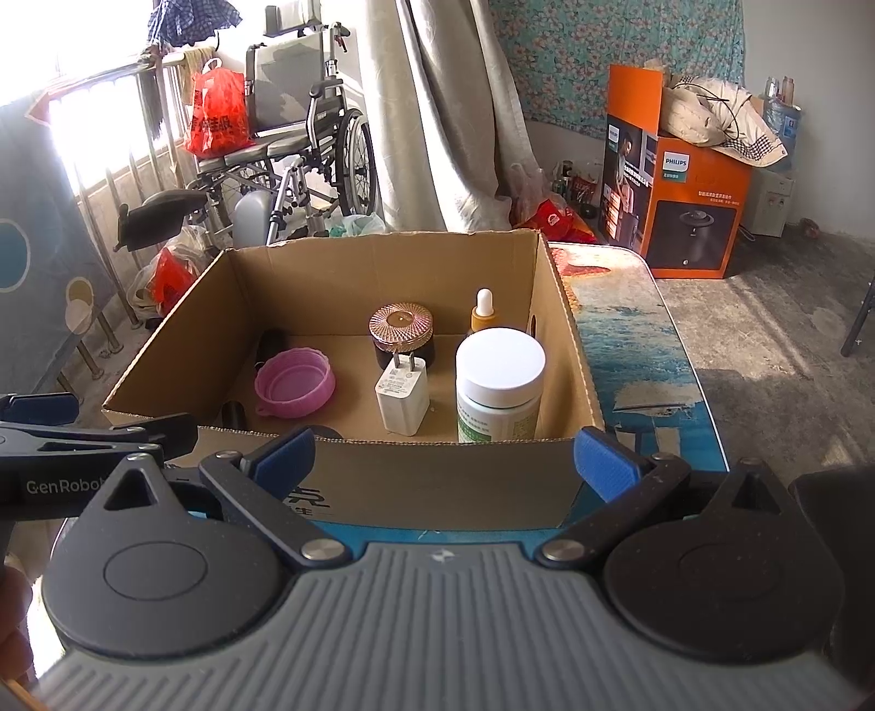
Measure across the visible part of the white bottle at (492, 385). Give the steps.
Actual span ≈ 4.9 cm
Endpoints: (456, 385), (542, 385)
Span in the image = 542 − 456 = 86 px
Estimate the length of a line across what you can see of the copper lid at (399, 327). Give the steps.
Actual span ≈ 5.8 cm
Endpoints: (369, 327), (432, 327)
Span in the image = 432 − 369 = 63 px
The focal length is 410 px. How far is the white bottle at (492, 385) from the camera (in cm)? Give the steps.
Distance from the camera = focal length × actual span ÷ span in the image = 410 × 4.9 ÷ 86 = 23.4 cm
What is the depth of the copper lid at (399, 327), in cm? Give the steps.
Distance from the camera = focal length × actual span ÷ span in the image = 410 × 5.8 ÷ 63 = 37.7 cm
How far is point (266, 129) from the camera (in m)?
1.52
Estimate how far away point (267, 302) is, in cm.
40.8
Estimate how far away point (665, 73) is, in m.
0.92
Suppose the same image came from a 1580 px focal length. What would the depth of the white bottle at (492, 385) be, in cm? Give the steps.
Distance from the camera = focal length × actual span ÷ span in the image = 1580 × 4.9 ÷ 86 = 90.0 cm
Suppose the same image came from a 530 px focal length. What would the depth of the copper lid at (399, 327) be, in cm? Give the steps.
Distance from the camera = focal length × actual span ÷ span in the image = 530 × 5.8 ÷ 63 = 48.8 cm
